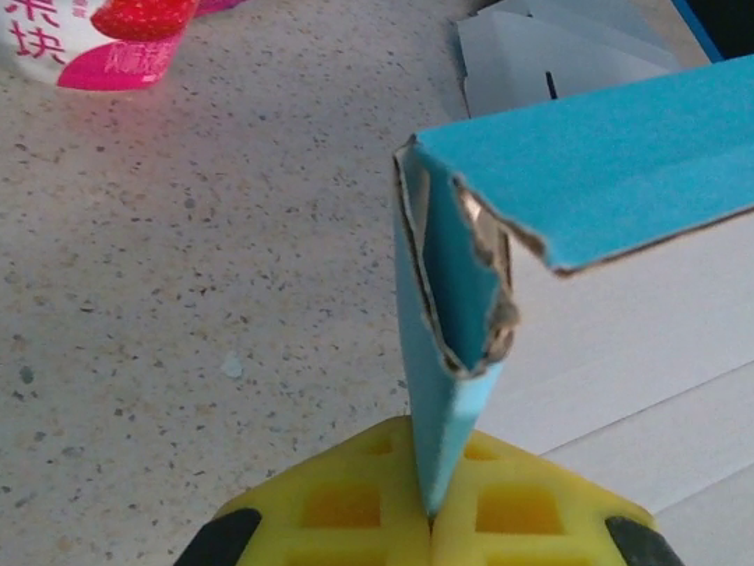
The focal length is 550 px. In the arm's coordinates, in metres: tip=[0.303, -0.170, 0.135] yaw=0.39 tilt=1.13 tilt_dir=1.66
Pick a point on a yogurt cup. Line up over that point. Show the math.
Yogurt cup: pixel (84, 9)
Going straight down, the gripper lands at: (239, 527)
Error right in the image ≈ -0.096 m
Error up in the image ≈ 0.144 m
Image right, in the arm's axes = (cos(yaw), sin(yaw)) = (cos(0.39), sin(0.39)) = (0.925, 0.380)
Image up, in the arm's axes = (-sin(yaw), cos(yaw)) = (-0.380, 0.925)
Move = error right × image right + error up × image up = -0.096 × (0.925, 0.380) + 0.144 × (-0.380, 0.925) = (-0.144, 0.097) m
Target = tip + move = (0.303, -0.170) + (-0.144, 0.097) = (0.159, -0.073) m
Length of the move = √((-0.144)² + 0.097²) = 0.174 m
Already lined up (within 0.02 m)? 0.174 ≥ 0.02, so no
